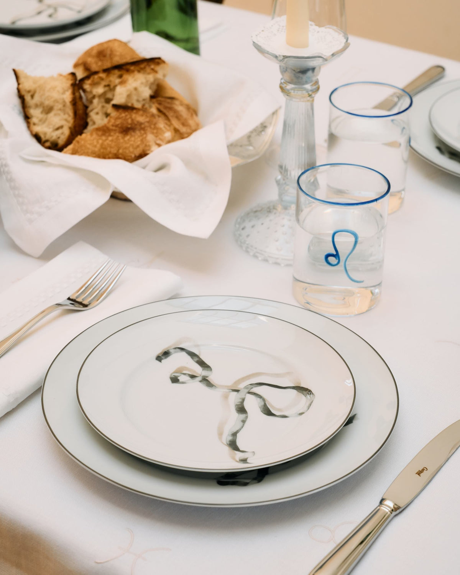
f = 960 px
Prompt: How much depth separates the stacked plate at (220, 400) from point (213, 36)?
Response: 601 millimetres

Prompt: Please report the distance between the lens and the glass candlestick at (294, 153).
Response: 848 millimetres

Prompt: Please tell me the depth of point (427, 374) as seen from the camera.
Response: 720 millimetres

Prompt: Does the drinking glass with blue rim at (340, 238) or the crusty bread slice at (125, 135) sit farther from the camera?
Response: the crusty bread slice

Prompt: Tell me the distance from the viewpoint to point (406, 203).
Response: 919 millimetres

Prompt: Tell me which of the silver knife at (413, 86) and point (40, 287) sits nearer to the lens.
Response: point (40, 287)

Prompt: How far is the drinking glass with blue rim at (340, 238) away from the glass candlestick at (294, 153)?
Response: 128 millimetres

